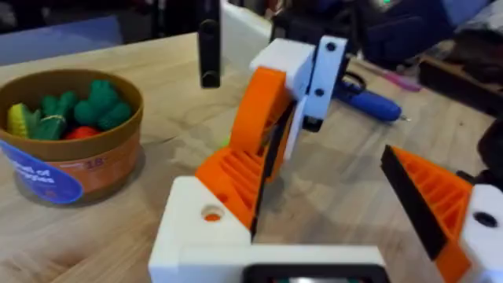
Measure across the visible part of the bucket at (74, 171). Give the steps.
Real size ~ 15.6 cm
Opposite edges: (71, 69), (71, 203)
Apparent size = 203 - 69 = 134 px
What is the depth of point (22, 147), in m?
0.24
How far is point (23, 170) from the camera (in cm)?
26.9
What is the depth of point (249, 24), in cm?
27.3
